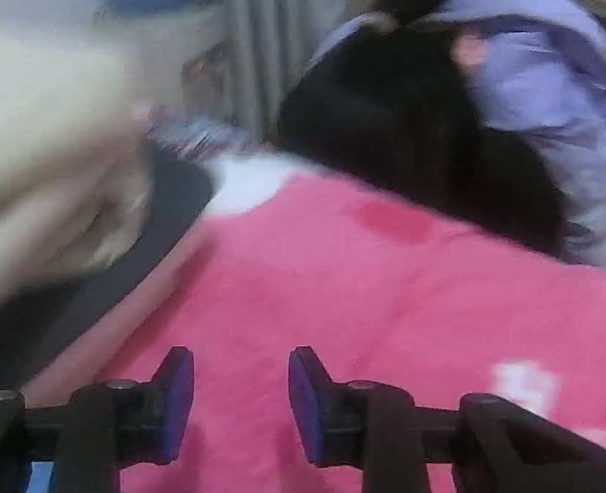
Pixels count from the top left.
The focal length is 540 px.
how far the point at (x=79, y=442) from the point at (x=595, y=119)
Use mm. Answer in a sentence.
The distance of the point at (x=79, y=442) from the point at (x=595, y=119) is about 594 millimeters.

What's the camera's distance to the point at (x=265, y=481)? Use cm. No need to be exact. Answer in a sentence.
From the lens, the point at (x=265, y=481) is about 21 centimeters away.

